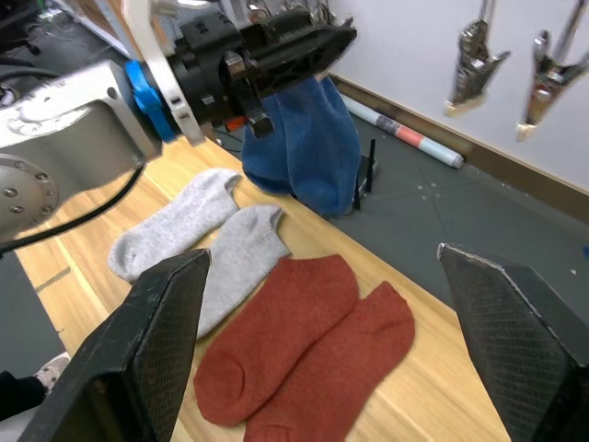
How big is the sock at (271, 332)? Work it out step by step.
Actual size ≈ 19.0 cm
Opposite edges: (200, 409), (341, 258)
Size in pixels = sqrt((341 - 200)^2 + (409 - 258)^2) = 207 px
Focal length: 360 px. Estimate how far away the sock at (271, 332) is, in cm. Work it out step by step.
Depth = focal length * actual size / size in pixels = 360 * 19.0 / 207 = 33.0 cm
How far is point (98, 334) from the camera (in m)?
0.065
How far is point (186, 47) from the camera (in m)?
0.197
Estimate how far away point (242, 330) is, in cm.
34.8
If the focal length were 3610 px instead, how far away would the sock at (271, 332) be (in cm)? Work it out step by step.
Depth = focal length * actual size / size in pixels = 3610 * 19.0 / 207 = 331.4 cm
